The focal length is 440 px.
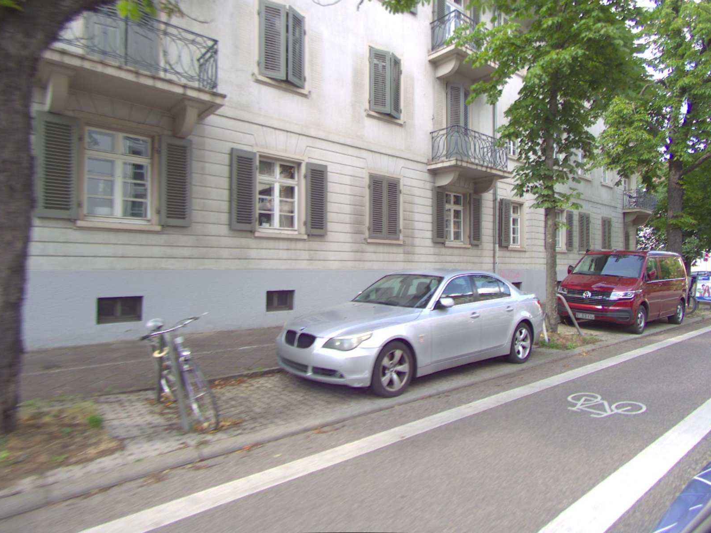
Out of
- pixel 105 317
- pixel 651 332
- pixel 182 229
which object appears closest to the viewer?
pixel 105 317

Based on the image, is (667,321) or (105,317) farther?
(667,321)

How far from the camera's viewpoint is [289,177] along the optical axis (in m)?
10.8

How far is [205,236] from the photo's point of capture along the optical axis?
29.4 feet

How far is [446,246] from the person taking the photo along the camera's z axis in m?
13.9

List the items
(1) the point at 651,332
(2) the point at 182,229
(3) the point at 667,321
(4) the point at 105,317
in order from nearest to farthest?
1. (4) the point at 105,317
2. (2) the point at 182,229
3. (1) the point at 651,332
4. (3) the point at 667,321

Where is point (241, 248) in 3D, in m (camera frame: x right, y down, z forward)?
(-2.46, -0.39, 9.46)

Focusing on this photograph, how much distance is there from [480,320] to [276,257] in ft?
17.4

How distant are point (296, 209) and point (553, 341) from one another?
6.25 meters

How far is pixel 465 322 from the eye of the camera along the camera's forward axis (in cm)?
596

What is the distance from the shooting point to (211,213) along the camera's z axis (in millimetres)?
9039

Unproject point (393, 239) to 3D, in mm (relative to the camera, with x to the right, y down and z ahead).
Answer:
(1050, -729, 12374)

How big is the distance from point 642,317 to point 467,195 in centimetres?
632

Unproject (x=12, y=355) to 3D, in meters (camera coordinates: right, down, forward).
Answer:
(-5.29, 1.32, 6.81)

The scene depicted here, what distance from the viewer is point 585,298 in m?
11.8

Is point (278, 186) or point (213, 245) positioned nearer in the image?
point (213, 245)

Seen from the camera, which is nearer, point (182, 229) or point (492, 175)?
point (182, 229)

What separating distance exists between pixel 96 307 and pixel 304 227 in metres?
4.60

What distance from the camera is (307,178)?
10.4 metres

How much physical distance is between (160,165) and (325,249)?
13.7ft

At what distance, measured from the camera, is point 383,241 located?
1207 cm

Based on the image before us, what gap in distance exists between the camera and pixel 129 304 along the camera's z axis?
815cm

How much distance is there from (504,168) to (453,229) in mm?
3590
